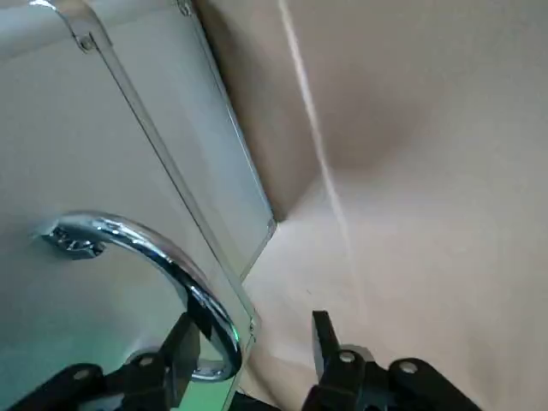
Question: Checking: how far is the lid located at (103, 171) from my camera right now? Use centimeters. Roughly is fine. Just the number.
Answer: 19

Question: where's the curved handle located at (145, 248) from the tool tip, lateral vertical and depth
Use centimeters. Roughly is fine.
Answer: left: 4 / up: 4 / back: 3

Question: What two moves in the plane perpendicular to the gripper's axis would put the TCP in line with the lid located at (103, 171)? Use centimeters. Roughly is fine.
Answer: left: 9 / up: 7

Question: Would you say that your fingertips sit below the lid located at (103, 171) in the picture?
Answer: yes

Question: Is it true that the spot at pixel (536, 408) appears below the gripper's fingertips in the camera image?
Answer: yes

